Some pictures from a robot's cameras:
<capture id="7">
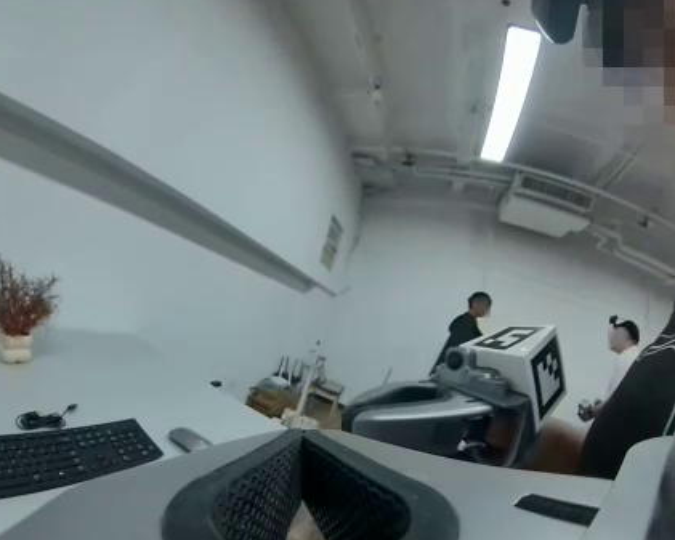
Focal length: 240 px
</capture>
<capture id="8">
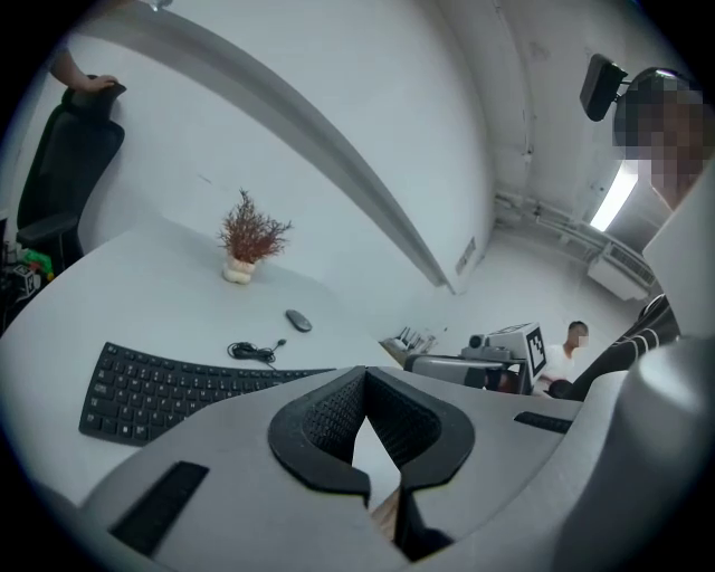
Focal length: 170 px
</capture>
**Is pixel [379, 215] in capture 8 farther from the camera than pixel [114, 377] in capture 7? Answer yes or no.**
yes

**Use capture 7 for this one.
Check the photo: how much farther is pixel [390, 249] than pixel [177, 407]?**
9.1 feet

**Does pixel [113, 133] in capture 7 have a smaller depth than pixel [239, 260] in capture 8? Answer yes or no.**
no

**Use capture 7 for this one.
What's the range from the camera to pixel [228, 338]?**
5.3 feet

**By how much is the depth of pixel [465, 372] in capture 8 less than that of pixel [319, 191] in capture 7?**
7.0 feet

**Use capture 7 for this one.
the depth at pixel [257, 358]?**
6.6 feet

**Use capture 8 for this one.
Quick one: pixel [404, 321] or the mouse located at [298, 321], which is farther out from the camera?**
pixel [404, 321]

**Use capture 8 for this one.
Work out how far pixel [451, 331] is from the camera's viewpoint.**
8.8 feet

